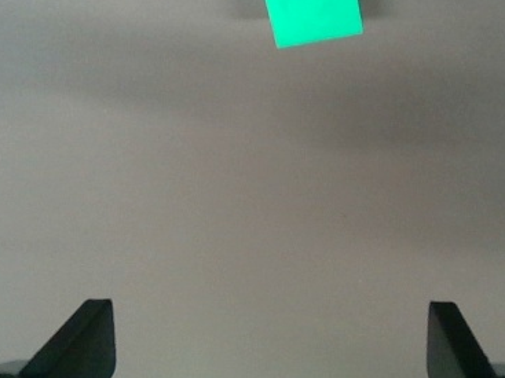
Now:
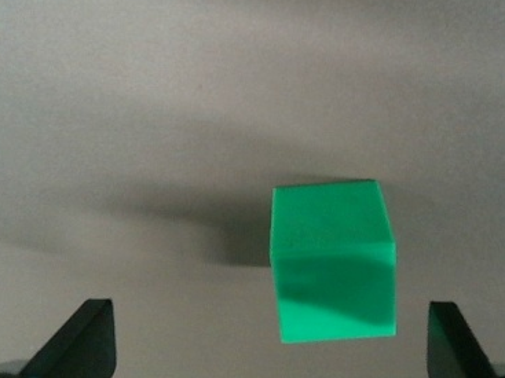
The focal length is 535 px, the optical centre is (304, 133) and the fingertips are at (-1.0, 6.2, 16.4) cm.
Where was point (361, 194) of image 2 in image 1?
out of view
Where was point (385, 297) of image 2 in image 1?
out of view
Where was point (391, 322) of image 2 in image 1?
[358, 18]
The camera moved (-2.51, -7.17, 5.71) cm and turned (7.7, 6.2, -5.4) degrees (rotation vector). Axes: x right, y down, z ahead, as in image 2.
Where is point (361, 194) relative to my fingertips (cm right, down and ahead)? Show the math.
Match in image 1: out of view, so can't triangulate
Depth ≈ 17.0 cm
Right of the camera = (x − centre x) × depth ÷ focal length = (361 − 304) × 17.0 ÷ 535 = 1.8 cm
Down from the camera = (y − centre y) × depth ÷ focal length = (194 − 133) × 17.0 ÷ 535 = 1.9 cm
From the fingertips = (right, down, depth) − fingertips = (1.8, 1.9, 17.0) − (-1.0, 6.2, 16.4) = (2.8, -4.3, 0.6) cm
Between the fingers? no
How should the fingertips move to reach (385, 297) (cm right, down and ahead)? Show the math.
Match in image 1: out of view, so can't triangulate
Depth ≈ 15.4 cm
Right of the camera = (x − centre x) × depth ÷ focal length = (385 − 304) × 15.4 ÷ 535 = 2.3 cm
Down from the camera = (y − centre y) × depth ÷ focal length = (297 − 133) × 15.4 ÷ 535 = 4.7 cm
From the fingertips = (right, down, depth) − fingertips = (2.3, 4.7, 15.4) − (-1.0, 6.2, 16.4) = (3.3, -1.5, -1.0) cm
Between the fingers? maybe
